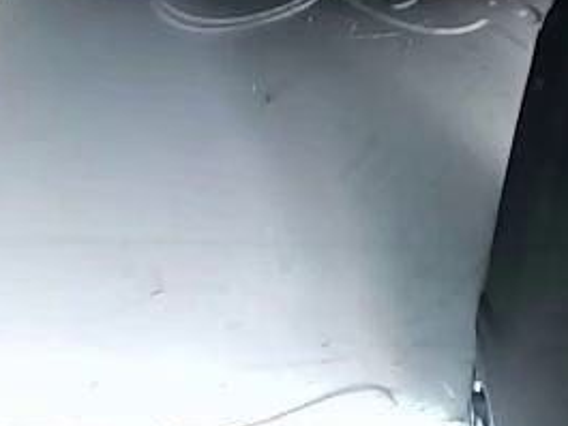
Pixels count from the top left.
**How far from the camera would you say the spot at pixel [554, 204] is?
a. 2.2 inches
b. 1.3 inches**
a

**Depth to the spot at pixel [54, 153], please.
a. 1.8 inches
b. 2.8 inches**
b

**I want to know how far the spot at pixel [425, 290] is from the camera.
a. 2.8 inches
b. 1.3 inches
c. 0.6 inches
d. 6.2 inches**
a

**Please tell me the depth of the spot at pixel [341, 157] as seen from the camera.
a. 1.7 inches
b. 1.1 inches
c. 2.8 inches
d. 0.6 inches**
c

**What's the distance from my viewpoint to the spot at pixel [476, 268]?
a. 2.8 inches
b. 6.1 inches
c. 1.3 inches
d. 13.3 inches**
a

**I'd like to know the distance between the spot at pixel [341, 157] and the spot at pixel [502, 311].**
0.9 inches

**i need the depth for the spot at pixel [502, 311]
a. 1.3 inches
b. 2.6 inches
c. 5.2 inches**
b

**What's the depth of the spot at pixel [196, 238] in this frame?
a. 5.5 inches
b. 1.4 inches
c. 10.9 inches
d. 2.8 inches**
d

